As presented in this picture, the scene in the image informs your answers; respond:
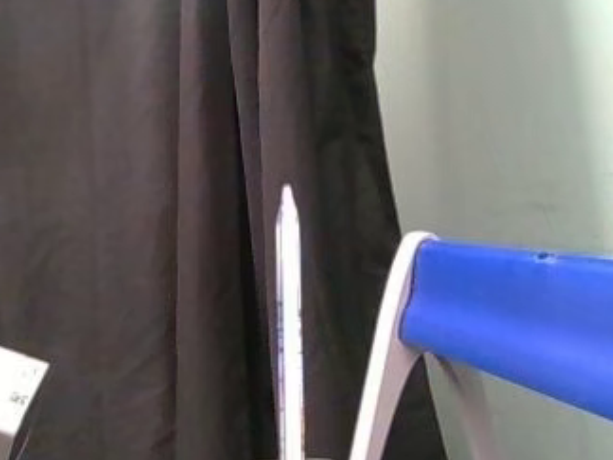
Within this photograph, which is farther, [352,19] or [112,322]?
[112,322]

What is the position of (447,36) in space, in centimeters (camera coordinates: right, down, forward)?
(22.0, -30.5, 118.9)

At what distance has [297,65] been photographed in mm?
942

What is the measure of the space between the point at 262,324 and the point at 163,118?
35.9cm

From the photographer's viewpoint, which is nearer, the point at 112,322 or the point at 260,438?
the point at 260,438

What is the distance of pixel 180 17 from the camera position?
1131mm

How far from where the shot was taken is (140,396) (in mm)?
1168

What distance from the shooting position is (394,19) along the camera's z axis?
1346mm

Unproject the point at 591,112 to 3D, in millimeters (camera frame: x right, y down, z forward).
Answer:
(335, -139, 905)

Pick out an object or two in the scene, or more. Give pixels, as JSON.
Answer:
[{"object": "thermometer", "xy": [290, 371]}]

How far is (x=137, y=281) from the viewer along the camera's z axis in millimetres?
1167

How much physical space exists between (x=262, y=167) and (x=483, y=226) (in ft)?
1.25

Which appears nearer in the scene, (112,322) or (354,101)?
(354,101)

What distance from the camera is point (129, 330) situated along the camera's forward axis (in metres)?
1.17

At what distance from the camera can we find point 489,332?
42.0 cm

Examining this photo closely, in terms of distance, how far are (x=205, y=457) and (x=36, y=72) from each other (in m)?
0.66

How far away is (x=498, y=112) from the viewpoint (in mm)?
1082

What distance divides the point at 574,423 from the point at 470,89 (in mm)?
496
